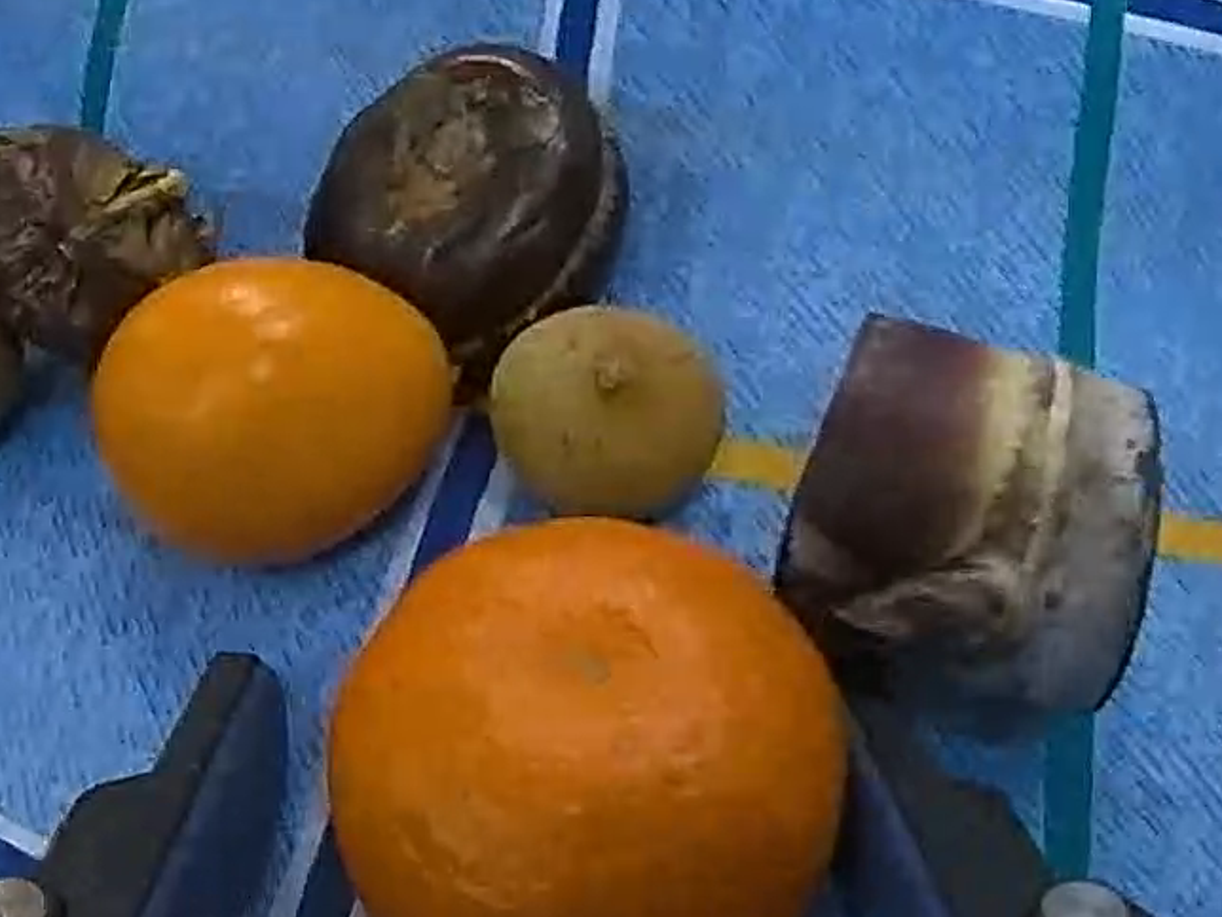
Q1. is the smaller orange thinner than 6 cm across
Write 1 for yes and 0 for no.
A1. 1

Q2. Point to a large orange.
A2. (x=589, y=764)

